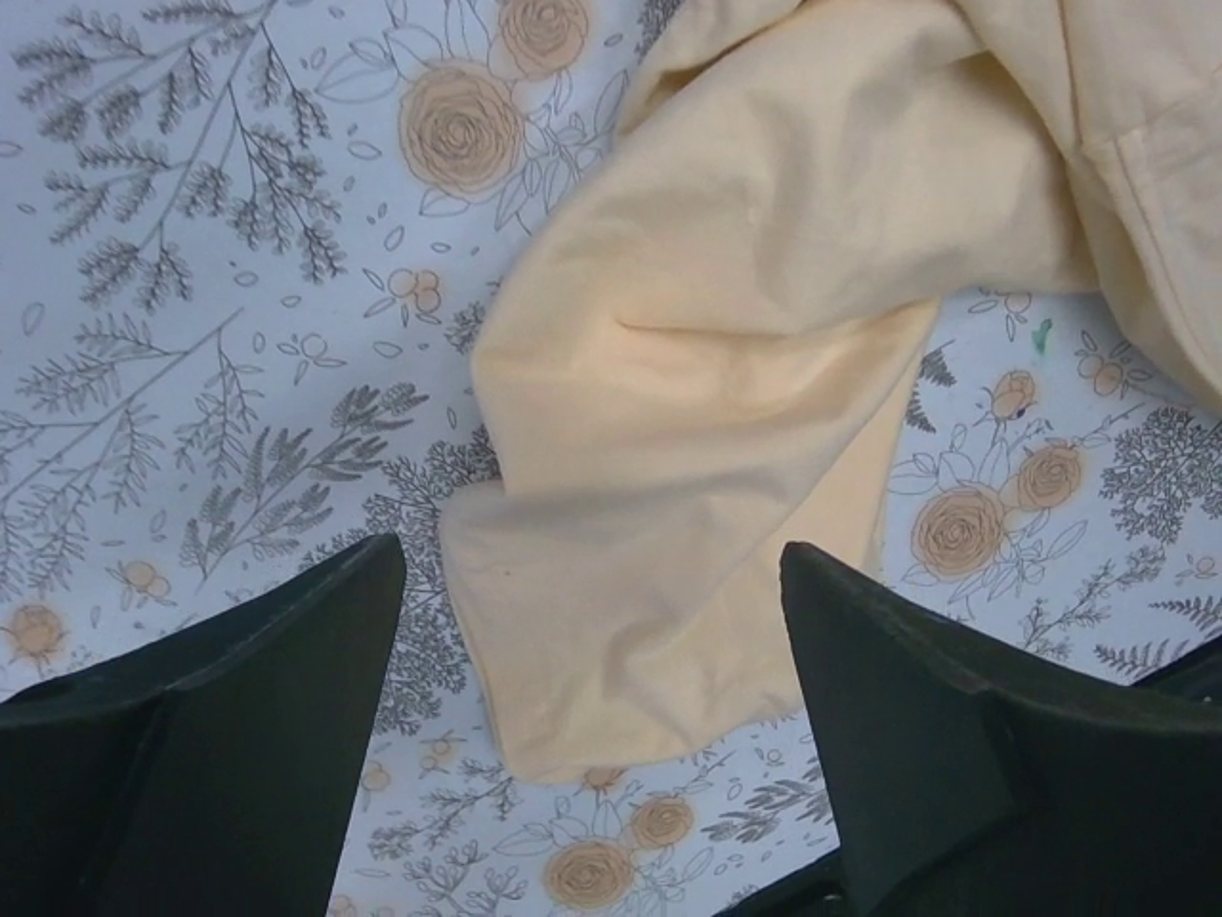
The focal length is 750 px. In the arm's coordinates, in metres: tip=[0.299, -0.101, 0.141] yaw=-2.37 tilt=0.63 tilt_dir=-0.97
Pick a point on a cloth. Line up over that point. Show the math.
Cloth: pixel (697, 348)
Going straight down, the gripper lands at: (565, 477)
Gap right in the image ≈ 0.046 m
Gap up in the image ≈ 0.031 m
Image right, in the arm's axes = (cos(yaw), sin(yaw)) = (cos(-2.37), sin(-2.37)) = (-0.717, -0.697)
Image up, in the arm's axes = (-sin(yaw), cos(yaw)) = (0.697, -0.717)
Move = gap right × image right + gap up × image up = 0.046 × (-0.717, -0.697) + 0.031 × (0.697, -0.717) = (-0.011, -0.054) m
New position = tip + move = (0.299, -0.101) + (-0.011, -0.054) = (0.288, -0.155) m
Length of the move = √((-0.011)² + (-0.054)²) = 0.055 m
Lined up to begin with (within 0.02 m)? 0.055 ≥ 0.02, so no
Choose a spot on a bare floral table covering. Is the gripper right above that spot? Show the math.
Bare floral table covering: pixel (270, 201)
Going straight down, the gripper lands at: (565, 477)
Gap right in the image ≈ -0.088 m
Gap up in the image ≈ 0.077 m
Image right, in the arm's axes = (cos(yaw), sin(yaw)) = (cos(-2.37), sin(-2.37)) = (-0.717, -0.697)
Image up, in the arm's axes = (-sin(yaw), cos(yaw)) = (0.697, -0.717)
Move = gap right × image right + gap up × image up = -0.088 × (-0.717, -0.697) + 0.077 × (0.697, -0.717) = (0.117, 0.006) m
New position = tip + move = (0.299, -0.101) + (0.117, 0.006) = (0.416, -0.095) m
Length of the move = √(0.117² + 0.006²) = 0.117 m
Lined up (within 0.02 m)? 0.117 ≥ 0.02, so no
